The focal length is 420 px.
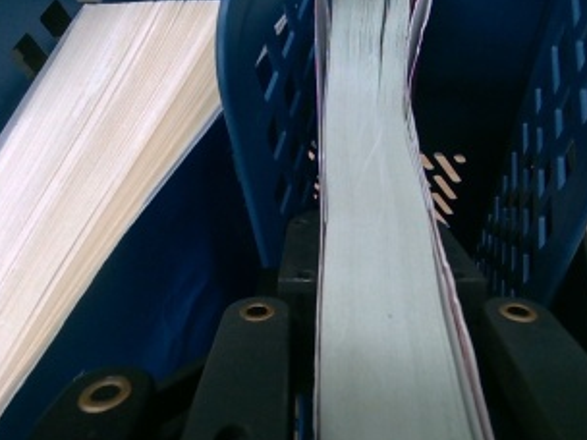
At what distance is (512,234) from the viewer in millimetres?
161

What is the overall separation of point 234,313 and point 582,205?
7.8cm

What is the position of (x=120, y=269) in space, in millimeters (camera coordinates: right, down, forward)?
(-42, 12, 107)

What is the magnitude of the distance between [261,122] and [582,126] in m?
0.081

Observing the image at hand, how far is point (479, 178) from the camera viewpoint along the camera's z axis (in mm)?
228

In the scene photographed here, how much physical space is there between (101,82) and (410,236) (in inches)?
4.23

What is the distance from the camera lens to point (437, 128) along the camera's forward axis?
0.206 m

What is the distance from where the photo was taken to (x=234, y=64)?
99mm

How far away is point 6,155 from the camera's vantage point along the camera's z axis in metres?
0.125

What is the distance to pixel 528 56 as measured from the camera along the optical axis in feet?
0.510

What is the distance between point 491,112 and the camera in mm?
186

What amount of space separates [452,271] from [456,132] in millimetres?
148

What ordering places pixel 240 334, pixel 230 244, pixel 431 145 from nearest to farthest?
pixel 240 334
pixel 230 244
pixel 431 145

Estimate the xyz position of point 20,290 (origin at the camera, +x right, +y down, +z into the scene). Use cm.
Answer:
(-6.2, 1.6, 10.1)

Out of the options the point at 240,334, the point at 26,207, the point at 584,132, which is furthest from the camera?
the point at 26,207

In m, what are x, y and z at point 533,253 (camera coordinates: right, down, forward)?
(0.075, 0.011, 0.126)

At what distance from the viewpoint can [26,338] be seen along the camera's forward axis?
0.094 meters

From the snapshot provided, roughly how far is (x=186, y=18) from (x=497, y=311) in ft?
0.427

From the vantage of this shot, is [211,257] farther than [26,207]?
Yes

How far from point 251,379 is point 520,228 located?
0.418ft

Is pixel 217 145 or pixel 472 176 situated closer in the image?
pixel 217 145

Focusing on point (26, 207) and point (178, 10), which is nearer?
point (26, 207)

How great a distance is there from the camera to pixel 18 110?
5.28 inches
